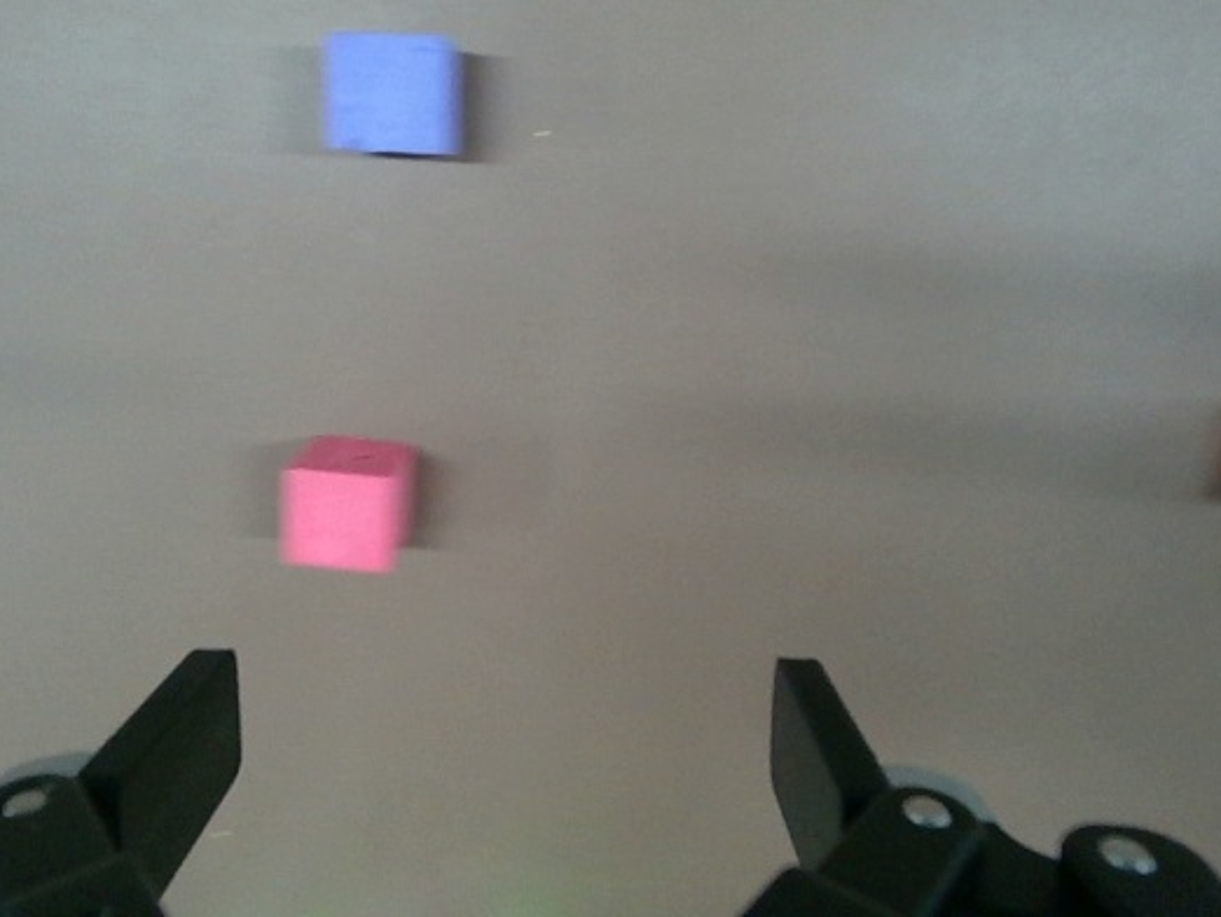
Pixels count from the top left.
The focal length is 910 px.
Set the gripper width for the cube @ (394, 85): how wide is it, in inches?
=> 2.7 inches.
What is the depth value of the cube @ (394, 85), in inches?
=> 18.4 inches.
